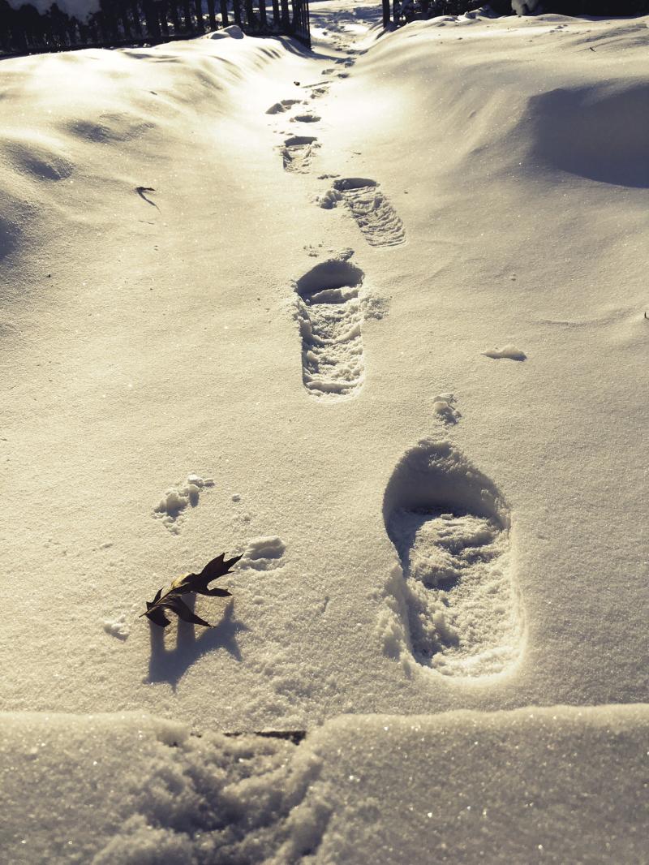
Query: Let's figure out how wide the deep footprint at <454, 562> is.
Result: 115 mm.
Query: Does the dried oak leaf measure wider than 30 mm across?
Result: Yes.
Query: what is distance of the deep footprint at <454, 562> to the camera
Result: 844 mm.
